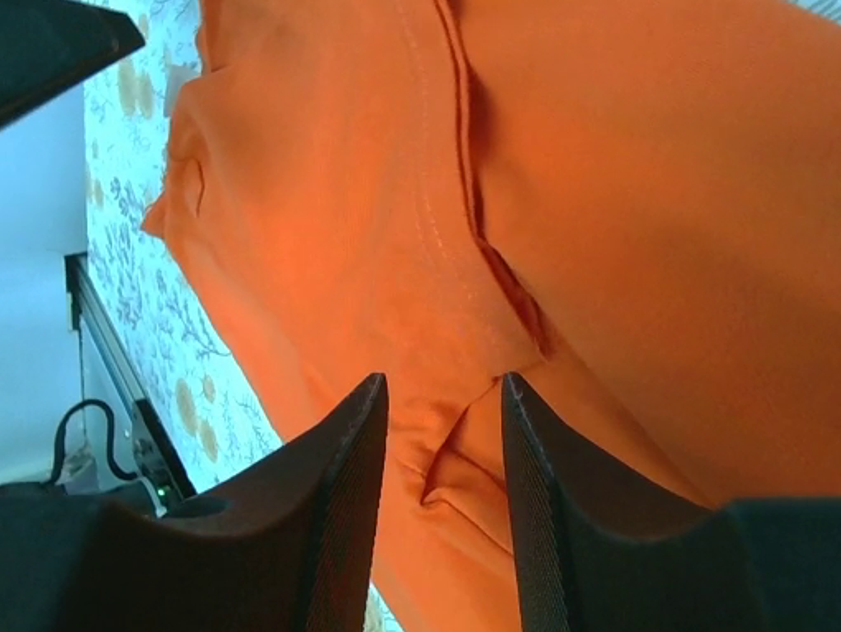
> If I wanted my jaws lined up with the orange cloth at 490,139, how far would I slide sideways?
1.2 cm right, roughly.
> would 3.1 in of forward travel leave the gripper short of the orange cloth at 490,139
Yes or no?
No.
